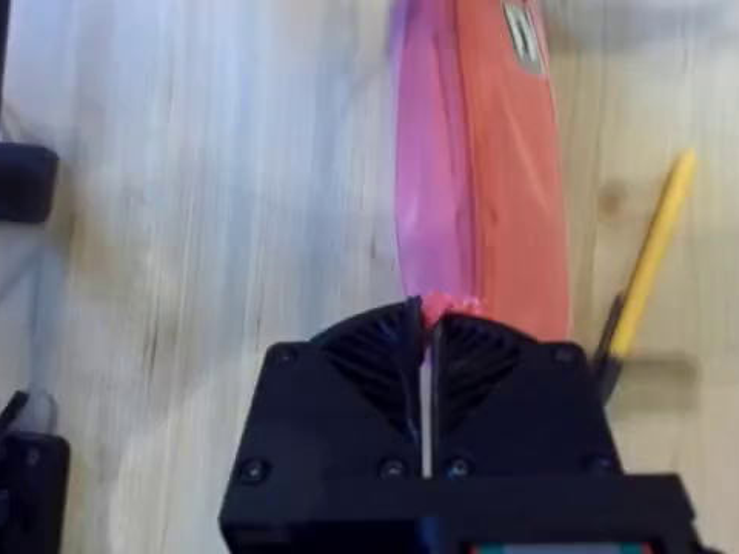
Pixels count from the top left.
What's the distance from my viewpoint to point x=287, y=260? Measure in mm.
327 millimeters
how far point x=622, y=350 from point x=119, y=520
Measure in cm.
29.8 centimeters
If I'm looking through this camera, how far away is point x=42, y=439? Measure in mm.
344 millimeters
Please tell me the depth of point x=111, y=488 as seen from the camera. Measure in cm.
34.2 centimeters
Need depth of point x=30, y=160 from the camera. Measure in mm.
350 millimeters
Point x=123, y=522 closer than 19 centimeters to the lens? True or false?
false
